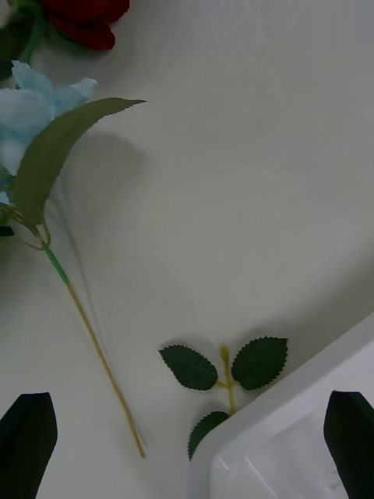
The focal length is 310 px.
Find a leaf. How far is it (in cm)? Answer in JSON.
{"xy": [259, 362], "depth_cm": 21.1}
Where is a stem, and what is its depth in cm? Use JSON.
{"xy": [52, 259], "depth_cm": 24.7}
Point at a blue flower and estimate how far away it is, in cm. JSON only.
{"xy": [21, 117], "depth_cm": 17.5}
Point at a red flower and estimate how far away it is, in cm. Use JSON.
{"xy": [87, 23], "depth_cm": 21.4}
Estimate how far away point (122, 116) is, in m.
0.23
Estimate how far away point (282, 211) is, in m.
0.21
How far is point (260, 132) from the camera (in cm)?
21.0
